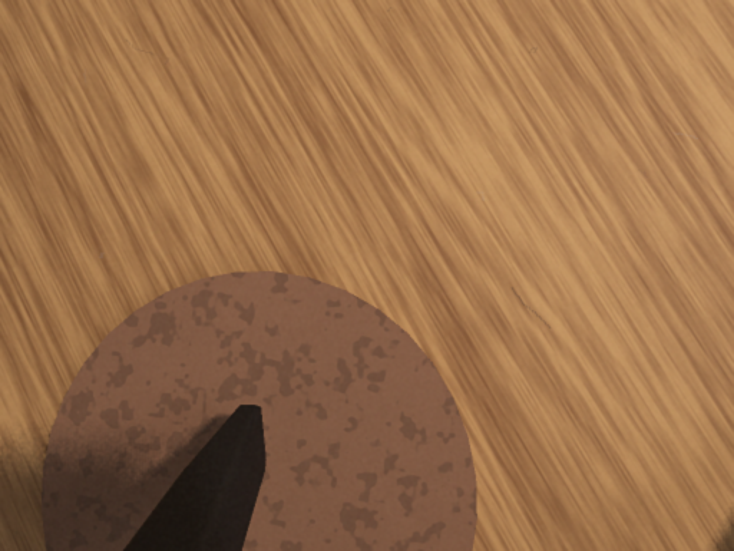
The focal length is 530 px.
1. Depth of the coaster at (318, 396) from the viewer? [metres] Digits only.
0.109
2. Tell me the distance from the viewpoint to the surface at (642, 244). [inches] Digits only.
4.3
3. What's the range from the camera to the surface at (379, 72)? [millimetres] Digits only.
118
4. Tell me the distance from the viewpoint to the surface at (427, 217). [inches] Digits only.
4.5
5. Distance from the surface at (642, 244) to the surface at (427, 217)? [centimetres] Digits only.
4.5
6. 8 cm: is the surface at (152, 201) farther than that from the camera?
Yes.
